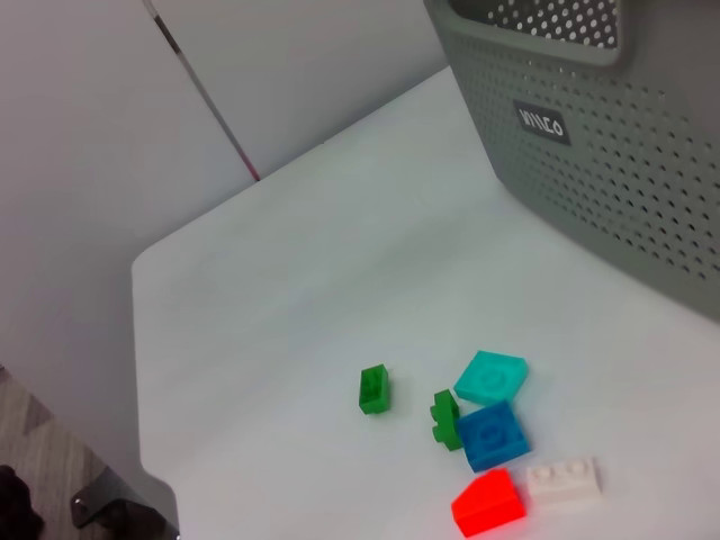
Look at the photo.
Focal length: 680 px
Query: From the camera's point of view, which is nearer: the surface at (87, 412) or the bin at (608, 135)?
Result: the bin at (608, 135)
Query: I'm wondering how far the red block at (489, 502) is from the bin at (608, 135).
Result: about 7.3 in
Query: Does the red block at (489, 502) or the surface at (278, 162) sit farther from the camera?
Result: the surface at (278, 162)
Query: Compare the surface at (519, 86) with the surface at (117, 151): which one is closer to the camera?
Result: the surface at (519, 86)
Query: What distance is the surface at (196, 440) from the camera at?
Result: about 19.4 in
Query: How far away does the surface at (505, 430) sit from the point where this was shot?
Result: about 14.1 in
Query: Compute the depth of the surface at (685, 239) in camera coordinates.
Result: about 13.1 in
